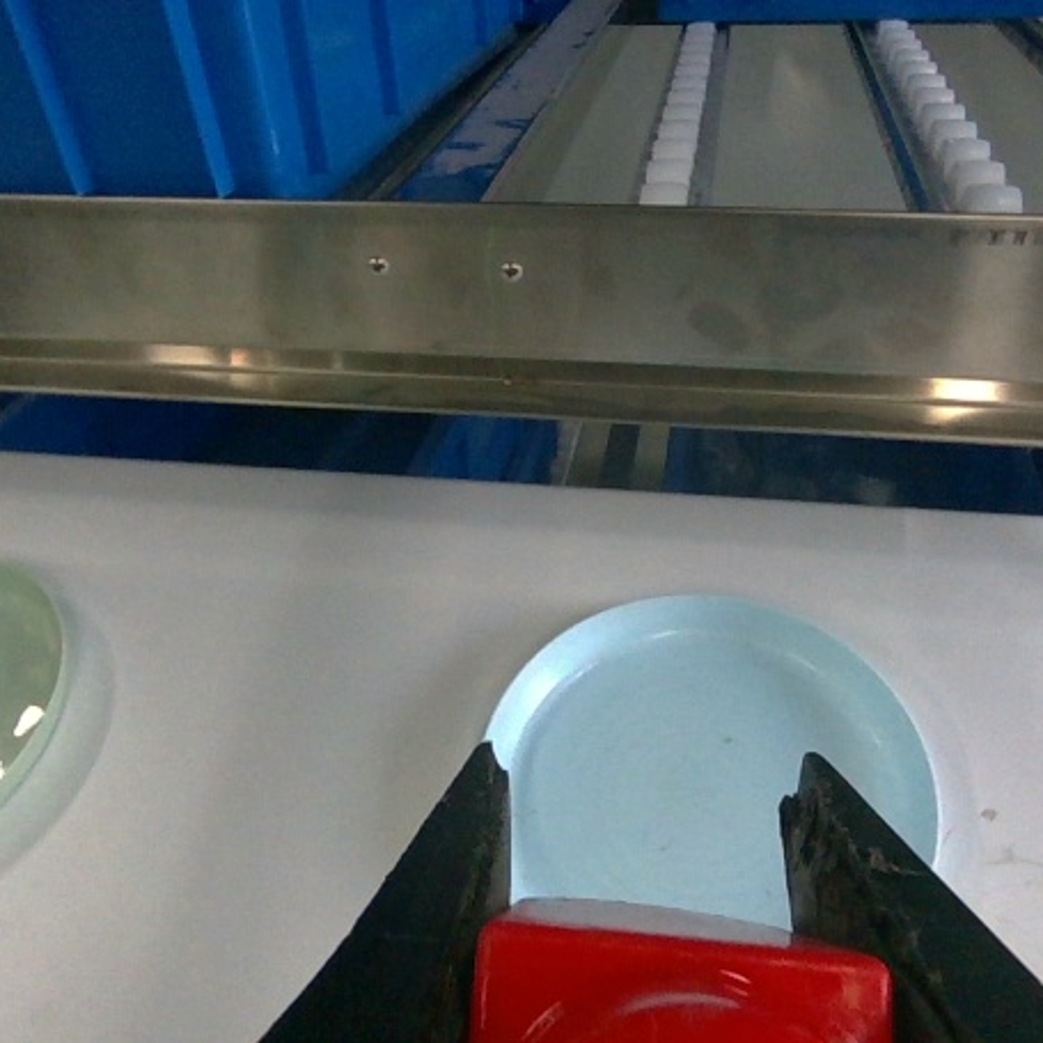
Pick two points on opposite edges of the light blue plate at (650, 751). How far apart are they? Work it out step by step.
Physical span ≈ 18.4 cm
Endpoints: (486, 735), (931, 780)
Span in the image = √((931 − 486)² + (780 − 735)²) = 447 px
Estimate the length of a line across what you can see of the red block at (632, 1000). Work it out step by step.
Physical span ≈ 3.3 cm
Endpoints: (473, 1000), (890, 1000)
Span in the image = 890 − 473 = 417 px
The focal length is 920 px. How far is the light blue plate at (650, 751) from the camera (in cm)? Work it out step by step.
Depth = focal length × physical span / span in the image = 920 × 18.4 / 447 = 37.9 cm
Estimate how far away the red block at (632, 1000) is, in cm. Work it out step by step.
Depth = focal length × physical span / span in the image = 920 × 3.3 / 417 = 7.3 cm
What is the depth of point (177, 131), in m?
0.359
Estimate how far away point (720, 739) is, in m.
0.400
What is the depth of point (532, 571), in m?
0.477
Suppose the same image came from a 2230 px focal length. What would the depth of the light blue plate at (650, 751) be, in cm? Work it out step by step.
Depth = focal length × physical span / span in the image = 2230 × 18.4 / 447 = 91.8 cm
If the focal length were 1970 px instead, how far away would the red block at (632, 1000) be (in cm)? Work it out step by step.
Depth = focal length × physical span / span in the image = 1970 × 3.3 / 417 = 15.6 cm
